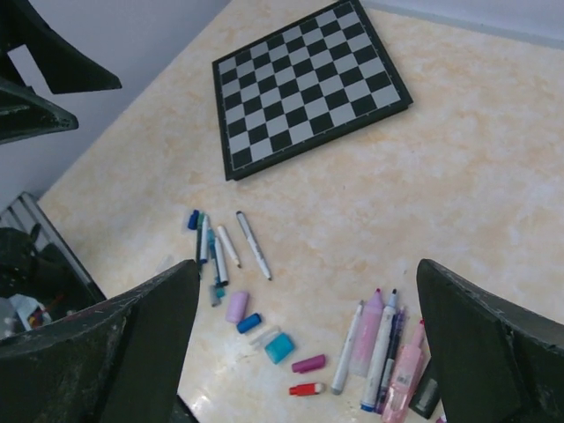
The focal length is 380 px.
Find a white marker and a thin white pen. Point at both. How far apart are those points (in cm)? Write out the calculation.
White marker: at (341, 374), depth ≈ 43.4 cm
Thin white pen: at (221, 228), depth ≈ 59.6 cm
Gap in the image plane ≈ 24.0 cm
Depth gap = 59.6 - 43.4 = 16.2 cm
Total distance = √(gap in the image plane² + depth gap²) = √(24.0² + 16.2²) = 29.0 cm
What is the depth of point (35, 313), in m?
0.647
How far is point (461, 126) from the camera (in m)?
0.543
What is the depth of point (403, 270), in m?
0.475
